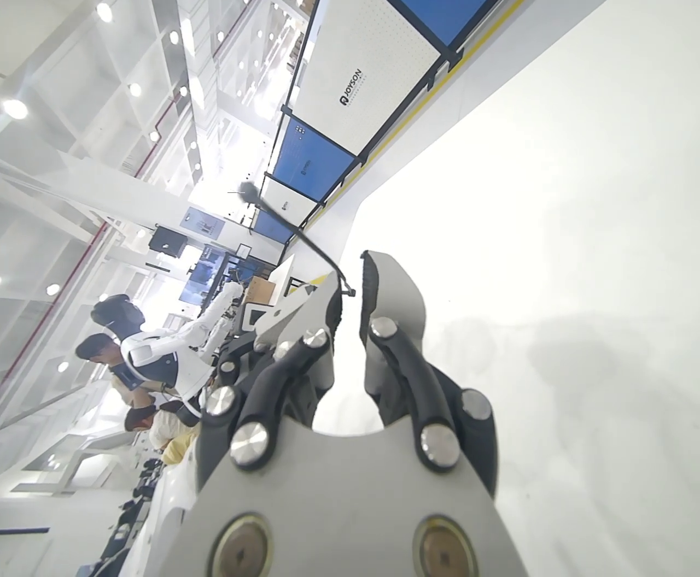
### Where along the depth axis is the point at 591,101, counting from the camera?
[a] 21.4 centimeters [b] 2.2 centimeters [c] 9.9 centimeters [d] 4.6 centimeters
a

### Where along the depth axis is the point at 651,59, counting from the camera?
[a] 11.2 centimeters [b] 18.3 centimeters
b

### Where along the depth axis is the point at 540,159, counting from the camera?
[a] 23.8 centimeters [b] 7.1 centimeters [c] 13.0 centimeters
a

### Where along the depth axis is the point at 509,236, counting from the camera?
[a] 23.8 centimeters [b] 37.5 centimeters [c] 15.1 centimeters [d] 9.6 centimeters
a

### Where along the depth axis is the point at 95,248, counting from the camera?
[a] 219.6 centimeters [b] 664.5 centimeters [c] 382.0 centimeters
c

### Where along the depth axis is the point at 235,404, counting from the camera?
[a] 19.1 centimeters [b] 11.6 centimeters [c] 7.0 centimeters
c

